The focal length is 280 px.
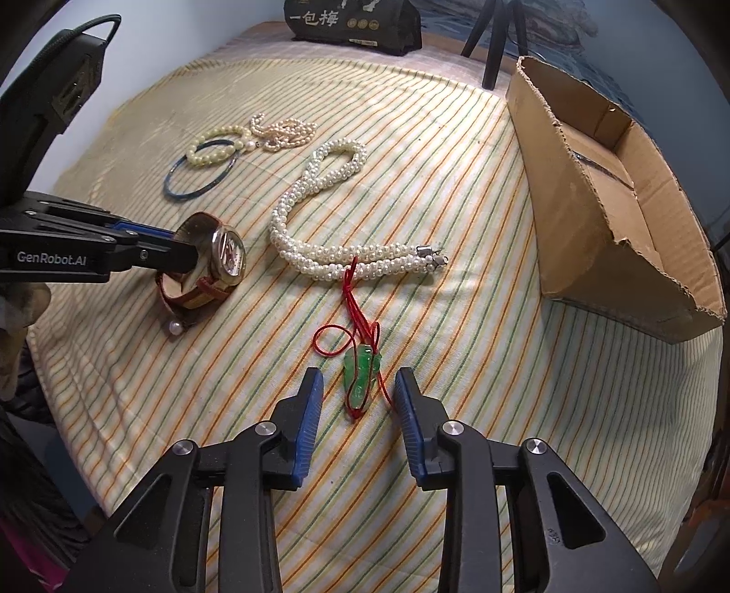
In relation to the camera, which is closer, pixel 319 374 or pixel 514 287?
pixel 319 374

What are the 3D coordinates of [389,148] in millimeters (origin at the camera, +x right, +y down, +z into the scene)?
(22, -110, 179)

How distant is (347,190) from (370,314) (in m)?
0.081

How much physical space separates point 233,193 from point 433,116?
17.4cm

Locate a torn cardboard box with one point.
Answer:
(615, 195)

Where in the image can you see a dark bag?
(356, 23)

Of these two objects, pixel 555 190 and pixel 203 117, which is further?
pixel 203 117

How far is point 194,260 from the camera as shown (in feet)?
0.483

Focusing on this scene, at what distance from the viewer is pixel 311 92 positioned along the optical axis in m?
0.221

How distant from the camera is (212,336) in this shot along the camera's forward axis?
13.4cm

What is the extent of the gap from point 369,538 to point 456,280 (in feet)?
0.445

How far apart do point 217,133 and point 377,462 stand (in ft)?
0.930

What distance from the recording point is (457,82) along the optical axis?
217mm

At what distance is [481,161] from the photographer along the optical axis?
173mm

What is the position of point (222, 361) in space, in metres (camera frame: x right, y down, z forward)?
(-0.069, 0.029, 0.129)

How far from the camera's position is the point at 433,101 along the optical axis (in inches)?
8.15

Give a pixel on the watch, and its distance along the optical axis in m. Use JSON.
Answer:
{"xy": [227, 255], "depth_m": 0.133}

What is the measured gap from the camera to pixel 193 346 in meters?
0.132

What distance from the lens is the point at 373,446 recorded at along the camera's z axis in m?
0.113

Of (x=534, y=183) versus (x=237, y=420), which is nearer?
(x=237, y=420)

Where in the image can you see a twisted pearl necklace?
(319,255)

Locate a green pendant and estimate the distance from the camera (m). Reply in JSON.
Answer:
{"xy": [360, 378], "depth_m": 0.123}
